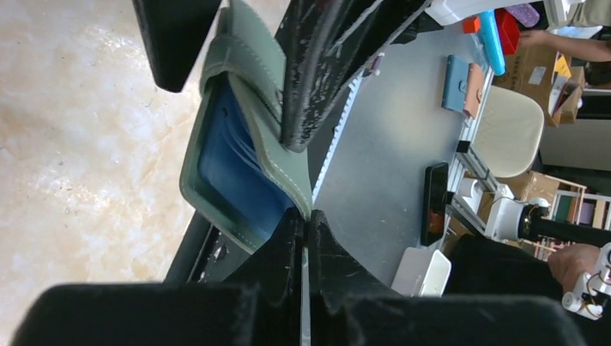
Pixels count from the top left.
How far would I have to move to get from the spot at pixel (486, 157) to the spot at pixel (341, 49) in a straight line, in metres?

1.431

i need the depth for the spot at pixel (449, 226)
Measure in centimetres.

87.9

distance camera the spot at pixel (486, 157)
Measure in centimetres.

138.2

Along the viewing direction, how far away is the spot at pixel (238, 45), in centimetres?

13.6

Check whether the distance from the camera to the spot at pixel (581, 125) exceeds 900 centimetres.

No

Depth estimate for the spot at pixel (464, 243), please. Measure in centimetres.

94.3

